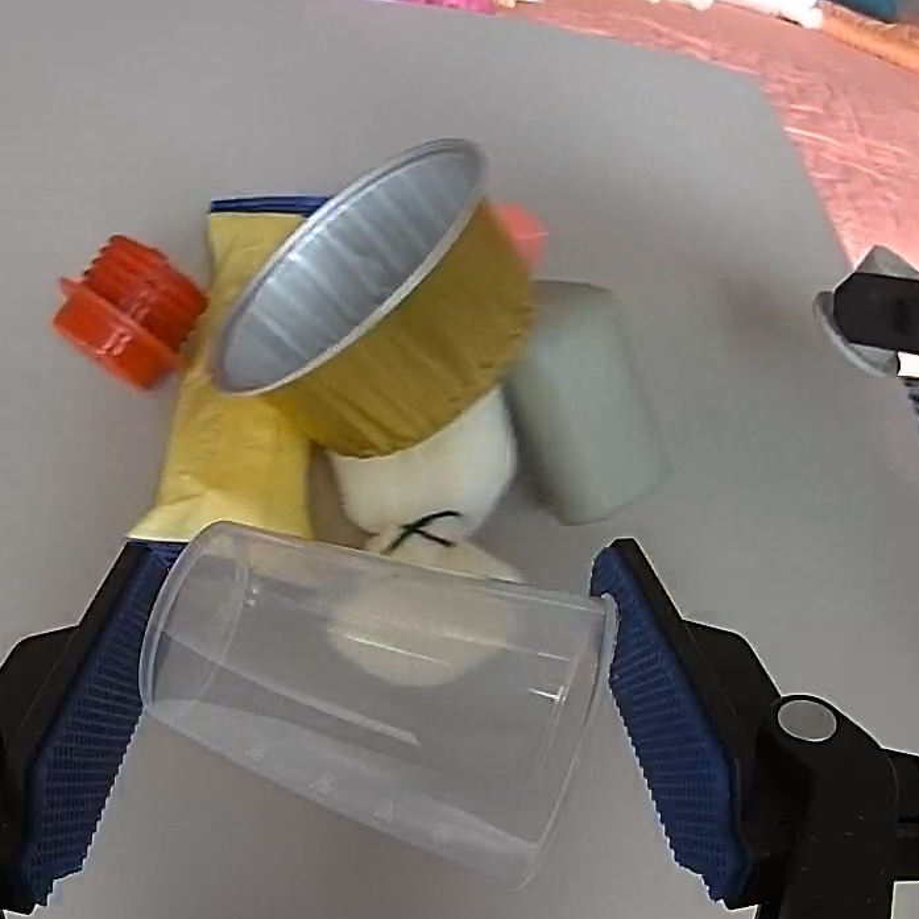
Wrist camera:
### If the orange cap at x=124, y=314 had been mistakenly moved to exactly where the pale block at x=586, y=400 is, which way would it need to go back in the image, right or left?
Left

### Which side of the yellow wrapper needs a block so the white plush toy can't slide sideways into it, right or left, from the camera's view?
Right

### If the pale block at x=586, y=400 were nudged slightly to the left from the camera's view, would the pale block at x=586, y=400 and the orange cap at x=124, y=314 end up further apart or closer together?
Closer together

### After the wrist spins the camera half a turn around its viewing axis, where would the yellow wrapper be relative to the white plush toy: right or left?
Right

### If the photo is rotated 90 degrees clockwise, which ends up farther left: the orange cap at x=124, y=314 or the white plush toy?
The white plush toy

